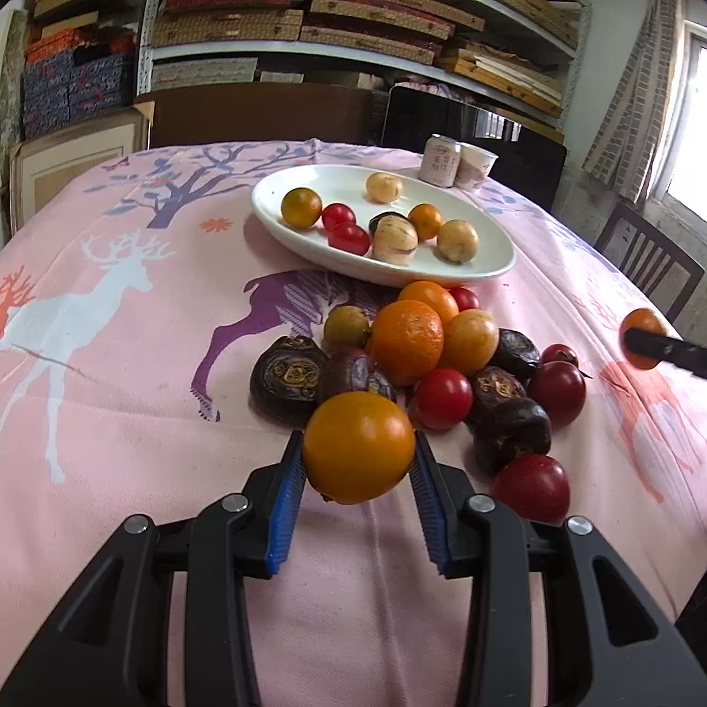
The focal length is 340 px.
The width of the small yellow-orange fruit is 0.036 m.
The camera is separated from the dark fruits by 0.135 m.
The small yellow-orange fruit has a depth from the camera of 0.096 m.
